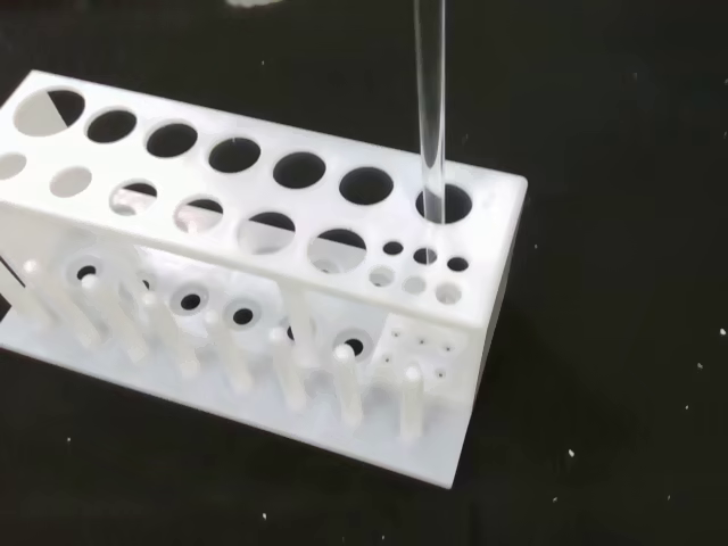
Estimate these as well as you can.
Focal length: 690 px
Which of the spot at pixel (207, 352) and the spot at pixel (266, 206) is at the greater distance from the camera? the spot at pixel (207, 352)
Q: distance between the spot at pixel (391, 93) and the spot at pixel (24, 468) in m? approx. 0.279 metres
How far into the scene is the spot at pixel (391, 93), counting from the camera in m? approx. 0.421 metres
